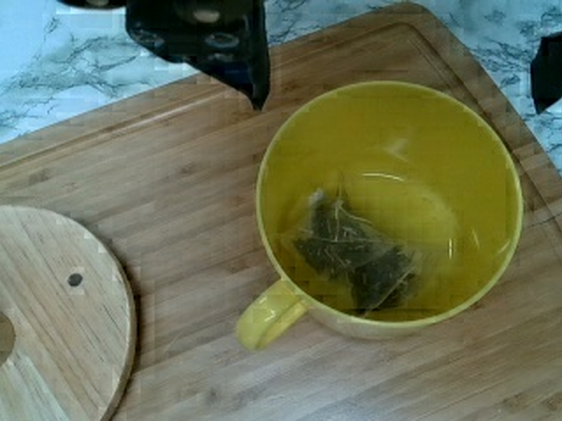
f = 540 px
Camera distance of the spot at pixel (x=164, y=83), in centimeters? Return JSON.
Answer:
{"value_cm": 36.6}
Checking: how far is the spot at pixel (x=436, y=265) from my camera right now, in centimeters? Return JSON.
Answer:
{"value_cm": 27.7}
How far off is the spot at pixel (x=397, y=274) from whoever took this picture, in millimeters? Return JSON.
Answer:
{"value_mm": 266}
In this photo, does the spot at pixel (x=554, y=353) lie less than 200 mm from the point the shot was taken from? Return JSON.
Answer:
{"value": false}
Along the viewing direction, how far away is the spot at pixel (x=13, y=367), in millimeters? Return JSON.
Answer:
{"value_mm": 263}
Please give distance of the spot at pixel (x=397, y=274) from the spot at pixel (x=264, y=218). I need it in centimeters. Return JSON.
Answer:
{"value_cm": 7.9}
